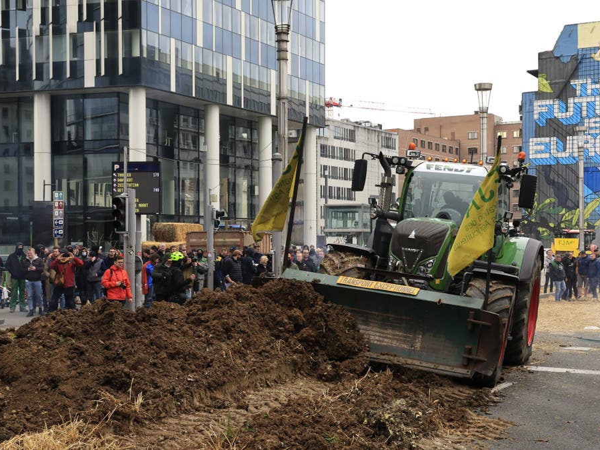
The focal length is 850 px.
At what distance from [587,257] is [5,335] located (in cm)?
2626

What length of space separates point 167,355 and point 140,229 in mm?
24693

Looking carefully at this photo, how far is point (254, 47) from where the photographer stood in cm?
5307

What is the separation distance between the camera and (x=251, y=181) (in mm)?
56690

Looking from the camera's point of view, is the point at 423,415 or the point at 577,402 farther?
the point at 577,402

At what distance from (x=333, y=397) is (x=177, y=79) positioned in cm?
3998

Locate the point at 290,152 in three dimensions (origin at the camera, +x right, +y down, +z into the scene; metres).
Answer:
(-0.85, -6.37, 74.44)

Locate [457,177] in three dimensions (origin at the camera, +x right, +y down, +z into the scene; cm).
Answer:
(229, -69, 1242)

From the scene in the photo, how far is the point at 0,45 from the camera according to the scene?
149 feet

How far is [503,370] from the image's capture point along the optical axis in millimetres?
11702

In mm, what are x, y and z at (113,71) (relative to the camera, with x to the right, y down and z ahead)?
(-9789, -8091, 44406)

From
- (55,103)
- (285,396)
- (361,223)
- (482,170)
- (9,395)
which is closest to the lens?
(9,395)

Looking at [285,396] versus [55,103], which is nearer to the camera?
[285,396]

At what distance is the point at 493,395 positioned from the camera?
9899mm

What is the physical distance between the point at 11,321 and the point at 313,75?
43.0 metres

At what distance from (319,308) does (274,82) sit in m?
45.4

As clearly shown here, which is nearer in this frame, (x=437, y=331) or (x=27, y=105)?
(x=437, y=331)

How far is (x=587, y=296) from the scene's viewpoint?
31.9 meters

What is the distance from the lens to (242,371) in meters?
8.73

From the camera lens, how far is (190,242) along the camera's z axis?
33.3m

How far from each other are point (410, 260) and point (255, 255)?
12795 millimetres

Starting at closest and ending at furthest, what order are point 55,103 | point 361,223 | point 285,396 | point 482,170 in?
point 285,396, point 482,170, point 55,103, point 361,223

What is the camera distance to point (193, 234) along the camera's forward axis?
33.4 m
